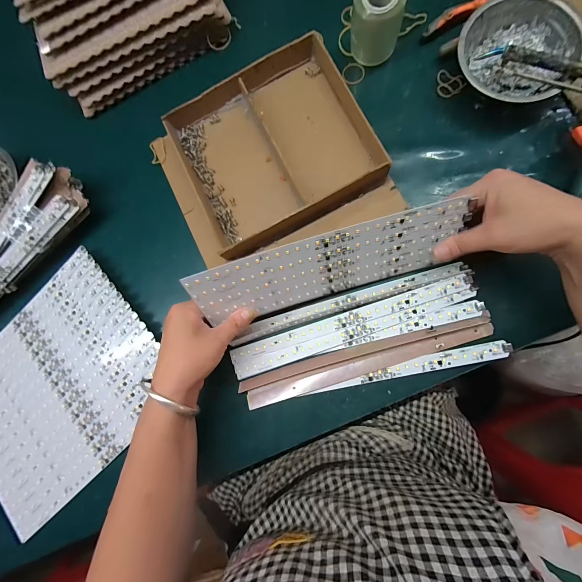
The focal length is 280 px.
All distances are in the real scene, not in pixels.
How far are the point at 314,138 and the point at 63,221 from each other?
0.339m

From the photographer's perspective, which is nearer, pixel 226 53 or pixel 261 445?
pixel 261 445

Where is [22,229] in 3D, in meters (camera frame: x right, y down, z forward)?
(-0.336, -0.077, 0.353)

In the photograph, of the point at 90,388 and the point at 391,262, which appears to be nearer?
the point at 391,262

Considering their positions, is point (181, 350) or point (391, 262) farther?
point (391, 262)

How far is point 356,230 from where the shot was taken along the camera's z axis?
26.9 cm

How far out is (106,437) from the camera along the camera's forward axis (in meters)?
0.347

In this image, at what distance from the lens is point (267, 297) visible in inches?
12.18

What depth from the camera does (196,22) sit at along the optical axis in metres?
0.362

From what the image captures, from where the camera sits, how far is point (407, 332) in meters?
0.315

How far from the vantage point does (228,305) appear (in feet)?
0.996

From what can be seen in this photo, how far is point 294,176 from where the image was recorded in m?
0.363

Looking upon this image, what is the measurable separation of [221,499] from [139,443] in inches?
9.83

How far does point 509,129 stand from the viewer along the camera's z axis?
0.336m

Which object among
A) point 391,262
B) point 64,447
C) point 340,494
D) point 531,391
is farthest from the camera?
point 531,391

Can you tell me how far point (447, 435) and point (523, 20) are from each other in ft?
1.707

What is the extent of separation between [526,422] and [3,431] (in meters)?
1.208

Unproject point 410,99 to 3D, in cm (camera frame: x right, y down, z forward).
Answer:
(15.1, -24.2, 35.5)

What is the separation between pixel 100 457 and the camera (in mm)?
345

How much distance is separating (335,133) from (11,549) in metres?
0.646

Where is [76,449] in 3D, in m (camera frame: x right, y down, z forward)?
(-0.266, 0.197, 0.349)

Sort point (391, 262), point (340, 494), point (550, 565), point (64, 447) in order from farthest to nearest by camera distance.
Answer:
point (64, 447), point (391, 262), point (340, 494), point (550, 565)

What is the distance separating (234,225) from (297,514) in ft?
1.075
